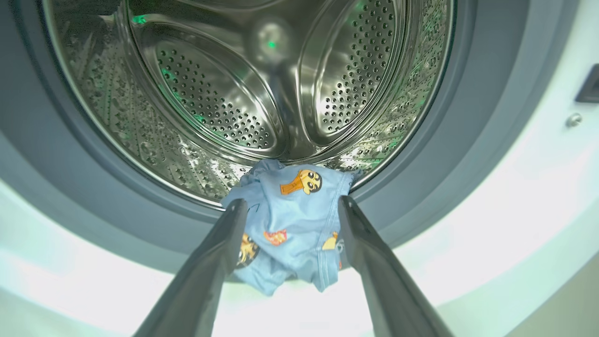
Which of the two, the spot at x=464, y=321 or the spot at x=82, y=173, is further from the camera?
the spot at x=464, y=321
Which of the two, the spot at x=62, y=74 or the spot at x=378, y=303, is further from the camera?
the spot at x=62, y=74
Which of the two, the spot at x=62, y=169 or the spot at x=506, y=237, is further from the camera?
the spot at x=506, y=237
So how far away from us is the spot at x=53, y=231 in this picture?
5.6 inches
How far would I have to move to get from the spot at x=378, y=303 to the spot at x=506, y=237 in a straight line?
6.8 inches
